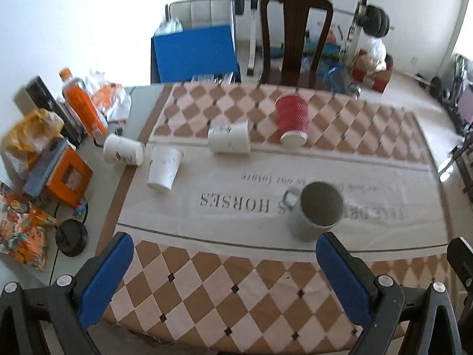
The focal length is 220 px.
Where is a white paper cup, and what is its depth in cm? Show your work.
Position in the image: (229, 139)
Edges: (208, 140), (249, 137)
Span in the image = sqrt((249 - 208)**2 + (140 - 137)**2) = 41 px
Real span ~ 9.2 cm
Depth = focal length * real span / span in the image = 220 * 9.2 / 41 = 49.4 cm
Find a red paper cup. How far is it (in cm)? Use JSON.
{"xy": [292, 124], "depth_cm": 48.4}
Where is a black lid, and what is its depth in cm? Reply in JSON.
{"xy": [71, 236], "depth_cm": 40.6}
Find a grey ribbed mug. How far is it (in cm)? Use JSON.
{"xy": [313, 211], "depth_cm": 38.8}
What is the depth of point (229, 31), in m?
1.084
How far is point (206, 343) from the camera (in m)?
0.306
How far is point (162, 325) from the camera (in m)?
0.327
